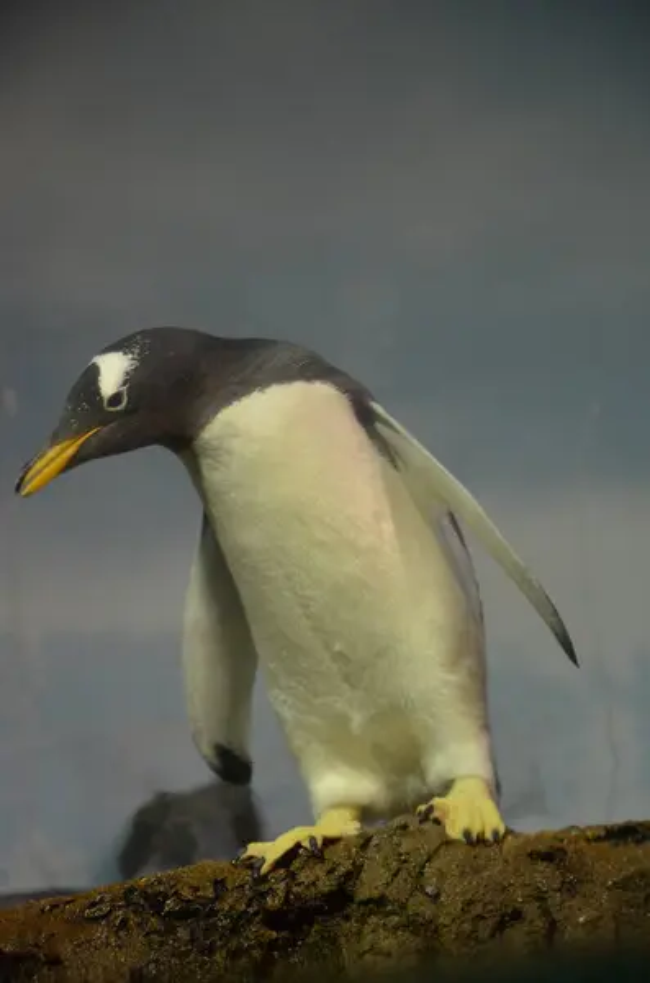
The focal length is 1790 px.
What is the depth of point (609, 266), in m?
1.876
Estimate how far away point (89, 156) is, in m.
1.976
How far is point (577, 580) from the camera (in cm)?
180.4
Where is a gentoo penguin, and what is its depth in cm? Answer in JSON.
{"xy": [311, 574], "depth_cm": 161.1}
